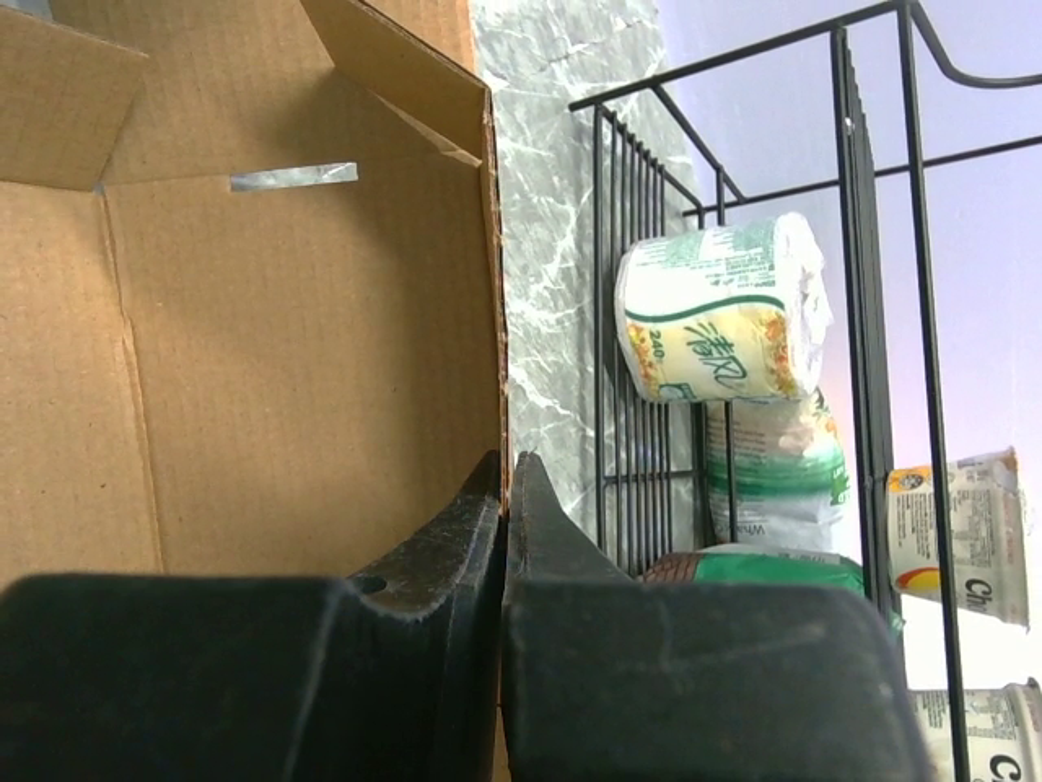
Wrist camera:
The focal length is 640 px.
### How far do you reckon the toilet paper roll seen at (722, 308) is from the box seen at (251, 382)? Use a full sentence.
Measured in 3D, the distance from the toilet paper roll seen at (722, 308) to the box seen at (251, 382) is 239mm.

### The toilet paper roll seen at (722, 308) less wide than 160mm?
yes

